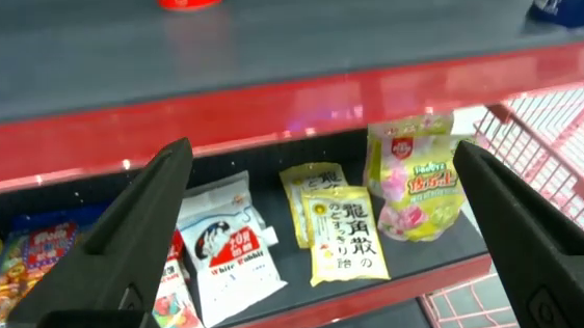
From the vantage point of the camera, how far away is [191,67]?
0.254m

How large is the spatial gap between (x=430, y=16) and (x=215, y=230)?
0.449 metres

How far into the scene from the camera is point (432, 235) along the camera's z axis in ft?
2.001

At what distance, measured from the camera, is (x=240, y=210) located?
2.005ft

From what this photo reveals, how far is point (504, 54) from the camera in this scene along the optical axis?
10.77 inches

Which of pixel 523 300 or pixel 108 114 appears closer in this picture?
pixel 523 300

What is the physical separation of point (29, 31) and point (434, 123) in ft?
1.724

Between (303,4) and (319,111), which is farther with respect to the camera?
(303,4)

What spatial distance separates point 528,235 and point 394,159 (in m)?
0.467

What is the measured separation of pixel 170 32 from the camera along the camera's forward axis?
0.304 metres

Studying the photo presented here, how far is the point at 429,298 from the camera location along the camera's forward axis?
3.054 ft

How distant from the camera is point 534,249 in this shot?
81 millimetres

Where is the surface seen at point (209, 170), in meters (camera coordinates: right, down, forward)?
(-0.163, 0.014, 0.681)

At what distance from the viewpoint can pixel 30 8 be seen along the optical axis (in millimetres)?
359

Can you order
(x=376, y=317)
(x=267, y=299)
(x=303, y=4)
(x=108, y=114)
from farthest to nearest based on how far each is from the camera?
(x=376, y=317) > (x=267, y=299) > (x=303, y=4) > (x=108, y=114)

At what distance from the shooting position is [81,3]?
365 millimetres

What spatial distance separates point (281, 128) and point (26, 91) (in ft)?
0.578

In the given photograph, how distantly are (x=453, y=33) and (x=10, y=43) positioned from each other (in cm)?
37.9

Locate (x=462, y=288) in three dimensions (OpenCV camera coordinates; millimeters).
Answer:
(496, 361, 972)

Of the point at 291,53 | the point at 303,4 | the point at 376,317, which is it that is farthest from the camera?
the point at 376,317

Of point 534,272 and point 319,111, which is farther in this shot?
point 319,111

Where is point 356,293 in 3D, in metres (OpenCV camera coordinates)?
(0.107, 0.214, 0.558)

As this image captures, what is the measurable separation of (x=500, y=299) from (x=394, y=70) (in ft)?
3.235
